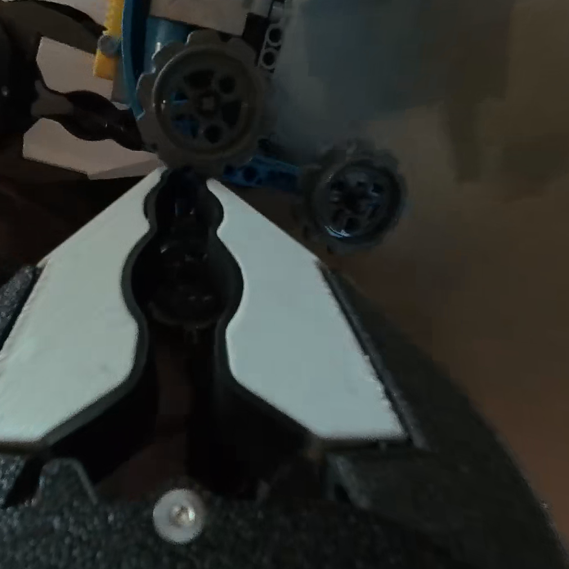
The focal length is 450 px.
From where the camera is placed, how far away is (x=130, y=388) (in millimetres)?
69

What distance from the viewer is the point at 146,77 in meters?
0.116

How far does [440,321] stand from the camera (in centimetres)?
24.4

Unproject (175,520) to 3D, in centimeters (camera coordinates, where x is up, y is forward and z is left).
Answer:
(-2.7, 5.6, 1.4)

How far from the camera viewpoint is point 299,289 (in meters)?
0.093

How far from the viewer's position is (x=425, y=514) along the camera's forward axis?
6.4 cm

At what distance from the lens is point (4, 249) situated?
0.301 meters

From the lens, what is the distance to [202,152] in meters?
0.123

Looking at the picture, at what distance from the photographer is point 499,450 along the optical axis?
7.4 cm

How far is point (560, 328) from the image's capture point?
214mm
